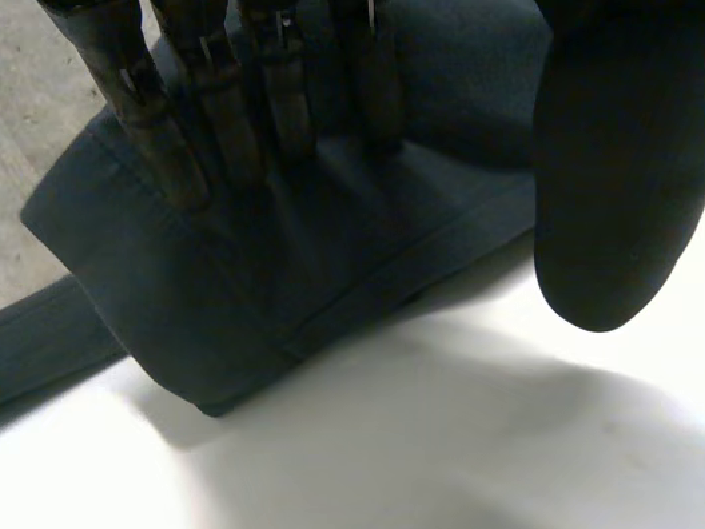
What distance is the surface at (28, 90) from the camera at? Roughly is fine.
Approx. 20 in.
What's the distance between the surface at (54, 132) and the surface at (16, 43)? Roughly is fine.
Approx. 3 in.
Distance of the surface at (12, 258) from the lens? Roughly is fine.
Approx. 20 in.
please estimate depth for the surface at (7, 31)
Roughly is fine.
Approx. 20 in.
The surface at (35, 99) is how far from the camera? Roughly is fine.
Approx. 20 in.
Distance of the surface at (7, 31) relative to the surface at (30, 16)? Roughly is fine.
Approx. 1 in.
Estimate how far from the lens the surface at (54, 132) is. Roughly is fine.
Approx. 21 in.
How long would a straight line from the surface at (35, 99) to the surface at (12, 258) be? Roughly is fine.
Approx. 6 in.
